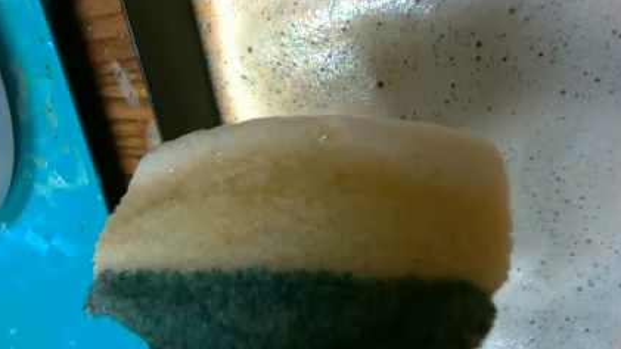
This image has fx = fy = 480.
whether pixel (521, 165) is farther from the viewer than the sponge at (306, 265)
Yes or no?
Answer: yes
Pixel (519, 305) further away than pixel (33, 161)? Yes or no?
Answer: no
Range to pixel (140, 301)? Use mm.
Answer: 71
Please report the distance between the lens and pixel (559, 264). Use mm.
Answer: 157
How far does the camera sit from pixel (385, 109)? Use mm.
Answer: 153
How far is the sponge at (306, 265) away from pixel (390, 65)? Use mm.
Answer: 96
